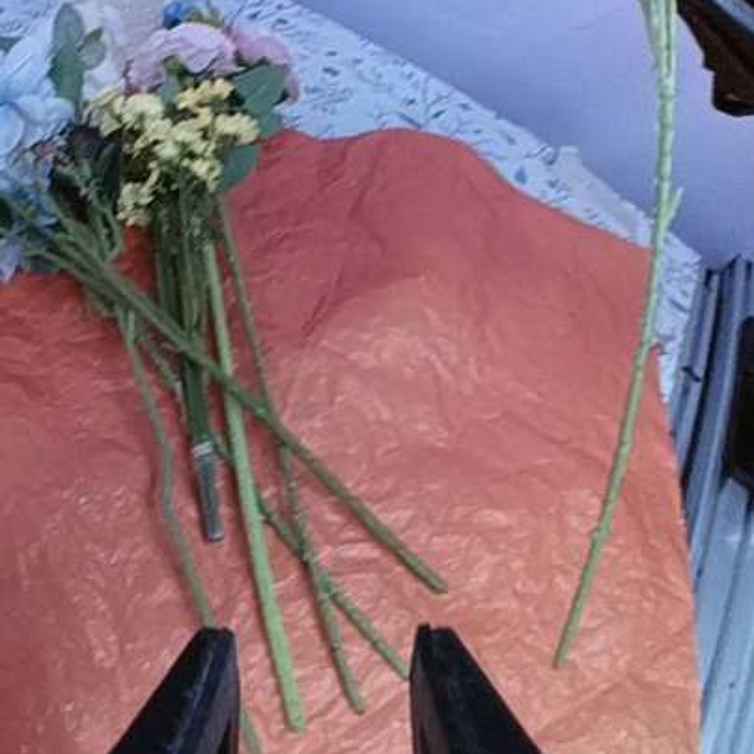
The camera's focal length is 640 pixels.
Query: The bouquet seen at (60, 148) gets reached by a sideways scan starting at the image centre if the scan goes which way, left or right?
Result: left
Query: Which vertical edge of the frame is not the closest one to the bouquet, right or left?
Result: right
